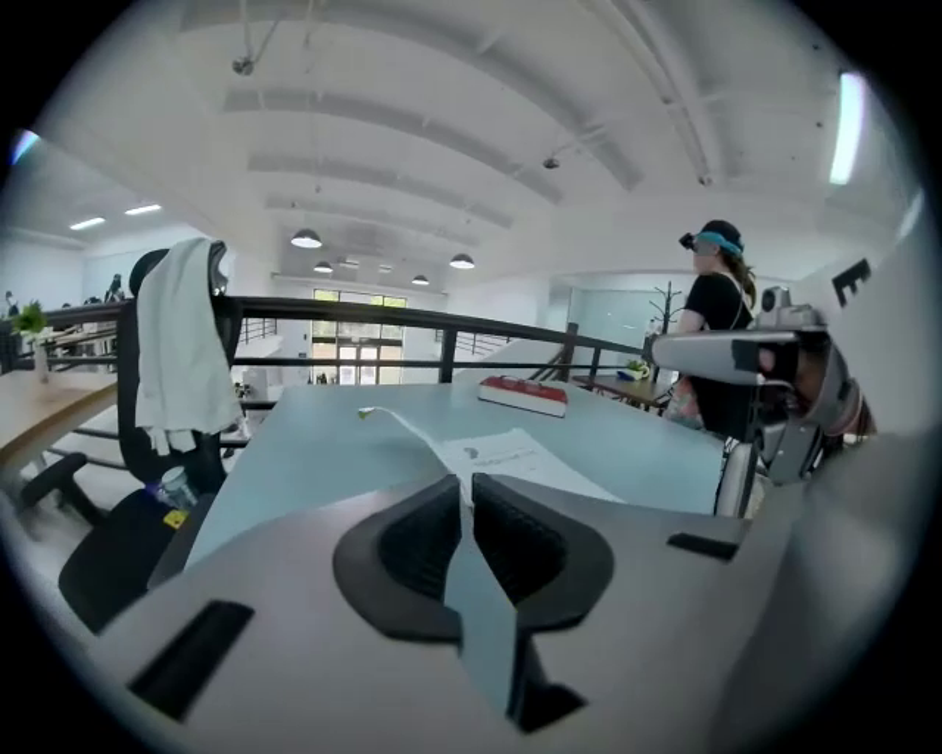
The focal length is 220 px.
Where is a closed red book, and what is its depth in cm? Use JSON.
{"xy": [524, 393], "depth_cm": 65.7}
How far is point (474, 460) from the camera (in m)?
0.35
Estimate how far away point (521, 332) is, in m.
1.17
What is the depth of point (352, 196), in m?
3.63
